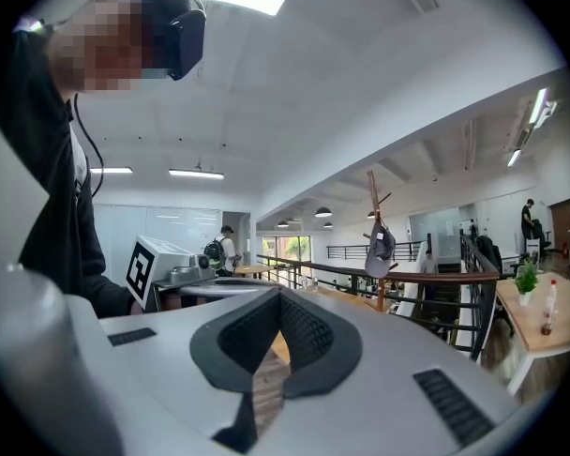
the wooden coat stand at (373,186) distance to camera (m) ... 0.72
nearer of pixel (166,201) and the grey cap at (381,251) ... grey cap at (381,251)
closer to viewer pixel (249,231) vs pixel (183,126) ... pixel (183,126)
distance camera to pixel (346,296) (m) ... 1.33
distance from camera to pixel (247,192) (m) ... 4.19
which nearer pixel (371,320) or pixel (322,227) ... pixel (371,320)
